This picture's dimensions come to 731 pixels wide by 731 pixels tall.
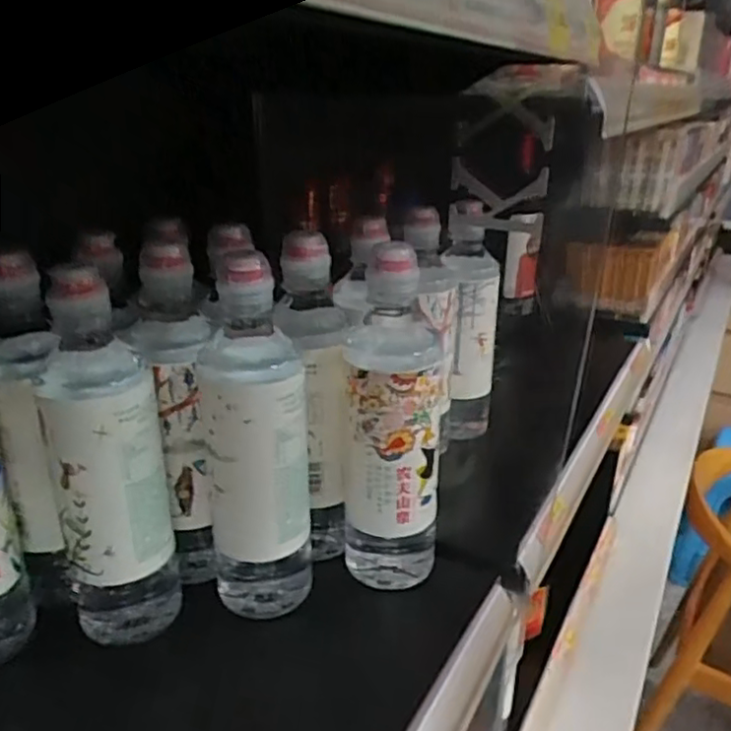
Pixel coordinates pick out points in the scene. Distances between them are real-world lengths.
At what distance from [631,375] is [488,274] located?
299mm

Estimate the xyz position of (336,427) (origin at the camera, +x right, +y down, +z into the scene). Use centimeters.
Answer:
(-1.9, 4.1, 44.2)

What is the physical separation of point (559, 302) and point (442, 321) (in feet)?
1.363

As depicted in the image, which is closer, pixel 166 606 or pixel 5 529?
pixel 5 529

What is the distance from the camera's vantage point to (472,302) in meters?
0.601

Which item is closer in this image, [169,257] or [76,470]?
[76,470]

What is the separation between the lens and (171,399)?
40.6 centimetres

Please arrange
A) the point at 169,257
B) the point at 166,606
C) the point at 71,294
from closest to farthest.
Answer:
the point at 71,294 < the point at 169,257 < the point at 166,606

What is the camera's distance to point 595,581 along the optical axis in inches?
36.48

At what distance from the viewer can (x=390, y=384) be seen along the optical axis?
39.1cm

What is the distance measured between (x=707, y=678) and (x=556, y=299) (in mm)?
839

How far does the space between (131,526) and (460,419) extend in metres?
0.374

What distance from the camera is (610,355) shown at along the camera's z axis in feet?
2.952

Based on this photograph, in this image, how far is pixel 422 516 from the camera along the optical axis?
43.4cm

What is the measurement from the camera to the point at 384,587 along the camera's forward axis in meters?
0.455

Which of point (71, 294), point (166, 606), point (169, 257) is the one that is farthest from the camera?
point (166, 606)

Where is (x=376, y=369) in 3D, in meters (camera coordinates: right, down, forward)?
(0.007, 0.003, 0.388)

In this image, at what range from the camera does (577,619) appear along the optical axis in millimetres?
868

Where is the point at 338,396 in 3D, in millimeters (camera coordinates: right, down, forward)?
(-18, 20, 433)

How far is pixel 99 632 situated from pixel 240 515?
11.6 centimetres

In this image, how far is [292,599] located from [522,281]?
0.581 meters

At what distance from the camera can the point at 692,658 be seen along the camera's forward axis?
1279 mm

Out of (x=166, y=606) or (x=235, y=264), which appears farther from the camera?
(x=166, y=606)
